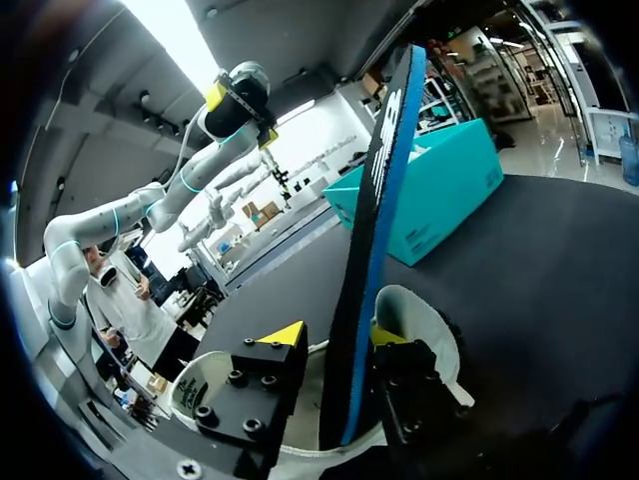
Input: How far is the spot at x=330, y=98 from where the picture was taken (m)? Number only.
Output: 3.940
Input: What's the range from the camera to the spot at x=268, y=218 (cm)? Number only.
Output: 425.4
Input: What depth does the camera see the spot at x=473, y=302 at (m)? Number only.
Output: 0.188
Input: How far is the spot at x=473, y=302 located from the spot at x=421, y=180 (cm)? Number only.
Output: 18.1
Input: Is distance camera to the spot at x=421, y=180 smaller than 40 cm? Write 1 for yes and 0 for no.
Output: 1
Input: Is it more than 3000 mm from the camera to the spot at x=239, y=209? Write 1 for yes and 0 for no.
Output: 1
